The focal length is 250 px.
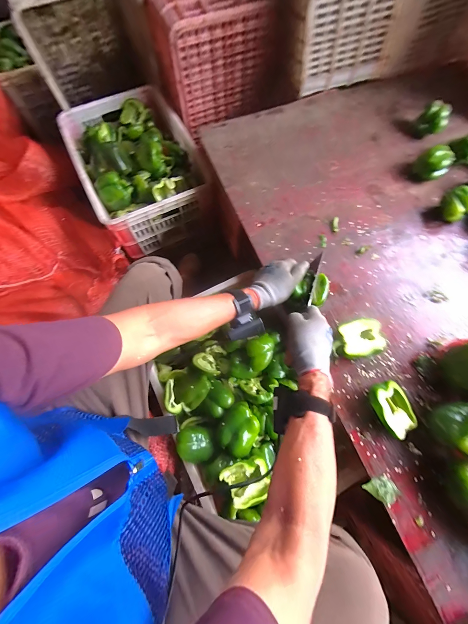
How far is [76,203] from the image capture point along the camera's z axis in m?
1.022

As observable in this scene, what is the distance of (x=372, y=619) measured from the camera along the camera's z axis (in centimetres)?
29.9

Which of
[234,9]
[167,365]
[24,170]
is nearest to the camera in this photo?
[167,365]

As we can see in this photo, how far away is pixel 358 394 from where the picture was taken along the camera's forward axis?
49.1 centimetres

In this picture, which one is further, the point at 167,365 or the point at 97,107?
the point at 97,107

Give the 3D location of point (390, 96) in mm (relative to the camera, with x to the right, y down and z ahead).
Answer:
(477, -657, 759)

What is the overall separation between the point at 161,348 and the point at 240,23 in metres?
0.945

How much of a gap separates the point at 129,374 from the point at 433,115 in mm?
995

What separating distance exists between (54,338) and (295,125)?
0.812 metres

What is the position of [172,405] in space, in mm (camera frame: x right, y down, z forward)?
(-129, 197, 521)

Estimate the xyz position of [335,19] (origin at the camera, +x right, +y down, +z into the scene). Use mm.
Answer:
(266, -766, 652)

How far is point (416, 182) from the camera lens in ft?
2.173

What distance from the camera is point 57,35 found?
3.390ft

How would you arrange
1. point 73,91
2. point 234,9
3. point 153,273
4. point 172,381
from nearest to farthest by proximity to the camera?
point 153,273, point 172,381, point 234,9, point 73,91

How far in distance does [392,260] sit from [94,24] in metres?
1.406

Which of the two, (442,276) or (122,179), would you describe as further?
(122,179)

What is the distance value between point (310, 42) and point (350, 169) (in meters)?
0.360

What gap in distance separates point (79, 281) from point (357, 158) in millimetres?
943

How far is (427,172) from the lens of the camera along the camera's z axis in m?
0.647

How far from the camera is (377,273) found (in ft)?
1.910

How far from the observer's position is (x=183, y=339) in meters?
0.390

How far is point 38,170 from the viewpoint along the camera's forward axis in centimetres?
88.8

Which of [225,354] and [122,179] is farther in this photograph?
[122,179]
